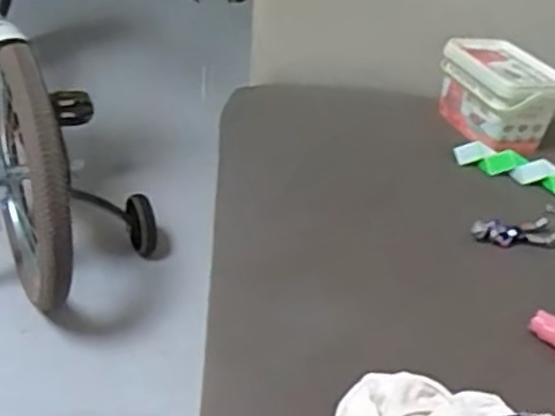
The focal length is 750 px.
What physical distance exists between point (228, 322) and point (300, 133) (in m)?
0.40

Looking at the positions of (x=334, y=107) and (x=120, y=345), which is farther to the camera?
(x=120, y=345)

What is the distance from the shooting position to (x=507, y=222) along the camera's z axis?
87.6cm

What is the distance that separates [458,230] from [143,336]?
1.994ft

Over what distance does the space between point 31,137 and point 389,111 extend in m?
0.54

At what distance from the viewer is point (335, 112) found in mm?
1086

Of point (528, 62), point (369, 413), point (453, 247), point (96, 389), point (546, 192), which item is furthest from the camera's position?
point (96, 389)

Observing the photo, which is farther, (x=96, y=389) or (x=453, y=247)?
(x=96, y=389)

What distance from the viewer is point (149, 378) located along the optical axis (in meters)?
1.19

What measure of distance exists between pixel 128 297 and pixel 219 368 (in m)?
0.70

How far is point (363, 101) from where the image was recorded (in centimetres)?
112.0

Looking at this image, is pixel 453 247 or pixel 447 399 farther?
pixel 453 247

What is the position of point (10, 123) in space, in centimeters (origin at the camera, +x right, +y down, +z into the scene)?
(-42.9, -13.5, 120.9)

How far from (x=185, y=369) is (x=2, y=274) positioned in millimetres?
390

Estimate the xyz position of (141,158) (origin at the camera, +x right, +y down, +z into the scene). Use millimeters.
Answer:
(-296, -107, 1636)

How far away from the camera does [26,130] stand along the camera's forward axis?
1.13m

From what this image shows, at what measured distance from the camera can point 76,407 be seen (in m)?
1.20

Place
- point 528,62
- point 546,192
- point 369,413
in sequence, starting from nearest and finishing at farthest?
1. point 369,413
2. point 546,192
3. point 528,62

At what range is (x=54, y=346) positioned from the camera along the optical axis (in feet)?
4.16

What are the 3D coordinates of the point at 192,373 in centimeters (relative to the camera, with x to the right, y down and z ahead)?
(-13.3, 25.8, 117.5)

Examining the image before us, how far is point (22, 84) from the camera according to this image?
3.681 feet

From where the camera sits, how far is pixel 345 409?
0.62 metres

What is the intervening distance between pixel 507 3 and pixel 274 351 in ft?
2.69
